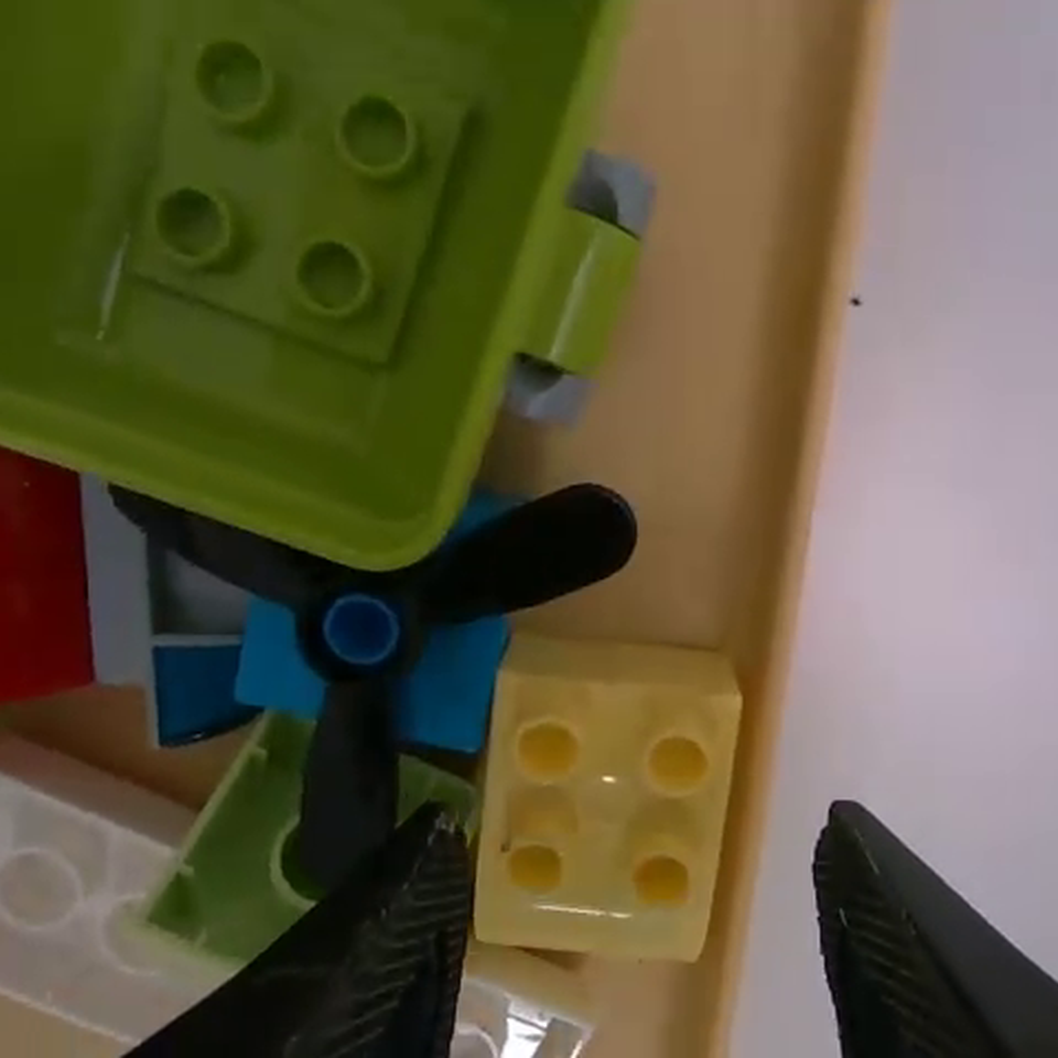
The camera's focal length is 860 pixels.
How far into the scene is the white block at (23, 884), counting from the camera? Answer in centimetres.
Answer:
11.9 cm
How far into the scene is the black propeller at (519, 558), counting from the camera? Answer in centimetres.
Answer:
9.9 cm
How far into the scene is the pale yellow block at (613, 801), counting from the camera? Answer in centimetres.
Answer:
11.4 cm
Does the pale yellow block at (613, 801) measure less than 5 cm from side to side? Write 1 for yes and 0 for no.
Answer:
1
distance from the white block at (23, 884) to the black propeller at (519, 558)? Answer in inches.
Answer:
3.5 in
